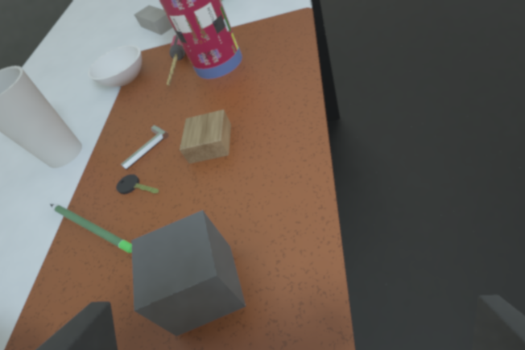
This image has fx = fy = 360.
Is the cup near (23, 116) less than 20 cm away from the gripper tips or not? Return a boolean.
False

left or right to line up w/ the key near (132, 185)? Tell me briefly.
Left.

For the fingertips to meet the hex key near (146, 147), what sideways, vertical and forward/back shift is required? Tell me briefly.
The hex key near (146, 147) is 16.3 cm to the left, 1.6 cm up and 31.4 cm forward.

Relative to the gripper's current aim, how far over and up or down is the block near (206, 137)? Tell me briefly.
Translate 8.4 cm to the left and 3.1 cm up.

